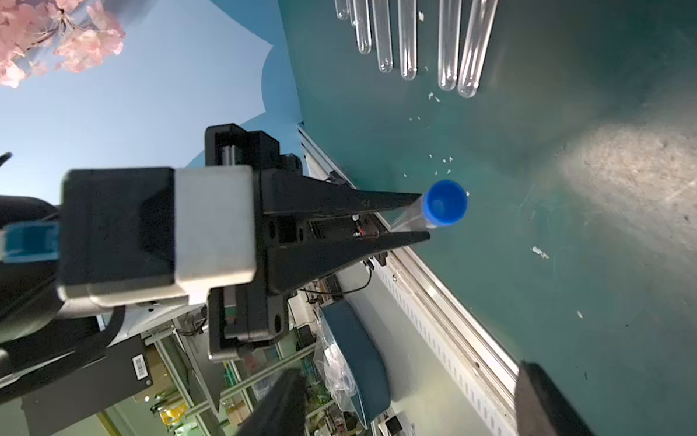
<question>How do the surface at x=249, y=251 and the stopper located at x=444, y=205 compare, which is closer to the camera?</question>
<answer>surface at x=249, y=251</answer>
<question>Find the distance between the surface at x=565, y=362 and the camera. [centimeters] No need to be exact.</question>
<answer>27</answer>
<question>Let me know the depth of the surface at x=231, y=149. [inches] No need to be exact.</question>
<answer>7</answer>
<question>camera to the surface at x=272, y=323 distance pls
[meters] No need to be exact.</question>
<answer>0.18</answer>
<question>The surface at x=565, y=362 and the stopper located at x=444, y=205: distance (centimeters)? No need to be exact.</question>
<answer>18</answer>
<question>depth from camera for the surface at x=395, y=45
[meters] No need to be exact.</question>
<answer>0.34</answer>
